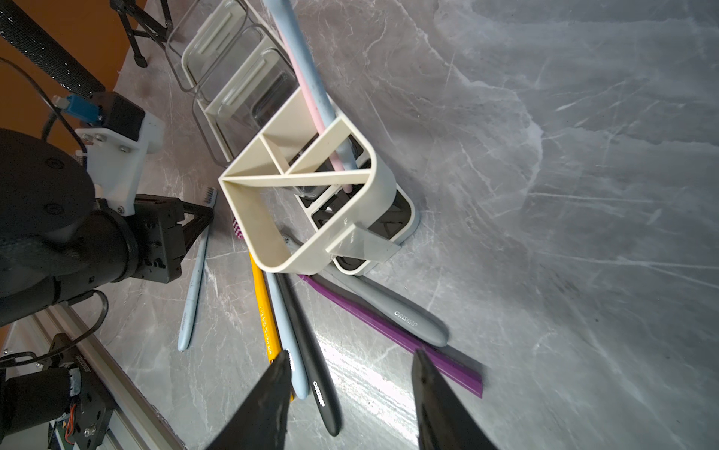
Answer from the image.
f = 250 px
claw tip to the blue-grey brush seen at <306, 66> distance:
104 mm
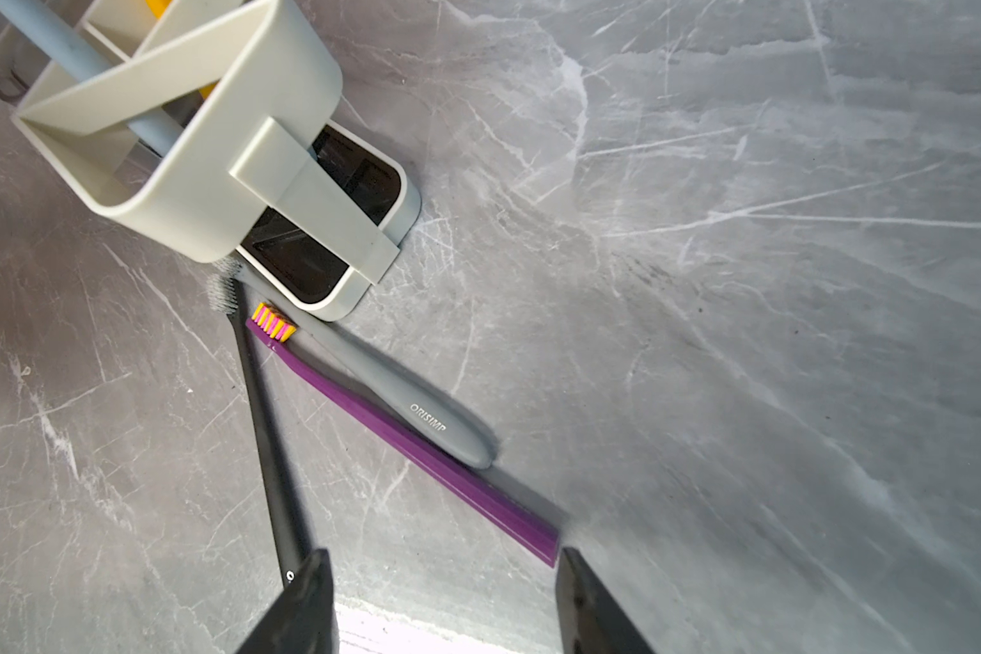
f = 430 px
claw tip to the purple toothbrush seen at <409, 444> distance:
93 mm
